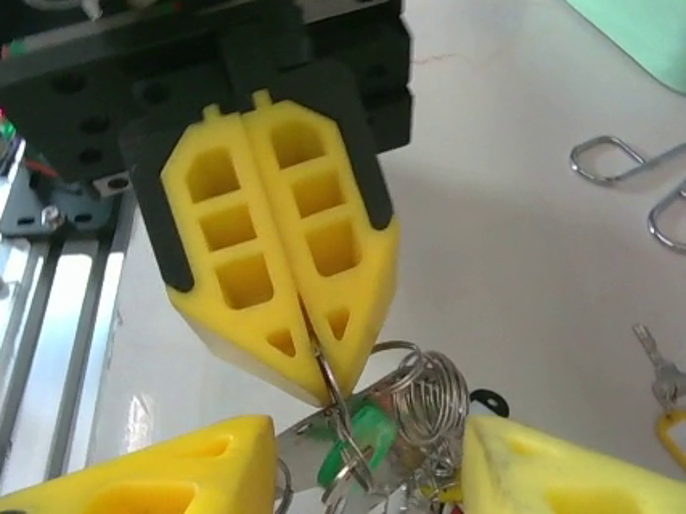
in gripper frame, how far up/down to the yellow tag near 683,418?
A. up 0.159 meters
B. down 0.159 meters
B
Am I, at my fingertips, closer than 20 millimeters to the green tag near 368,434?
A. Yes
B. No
B
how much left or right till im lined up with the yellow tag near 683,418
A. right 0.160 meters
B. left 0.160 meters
A
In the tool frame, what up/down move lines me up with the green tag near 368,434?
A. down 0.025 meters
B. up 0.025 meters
A
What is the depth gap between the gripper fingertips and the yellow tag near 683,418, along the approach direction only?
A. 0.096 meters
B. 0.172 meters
B
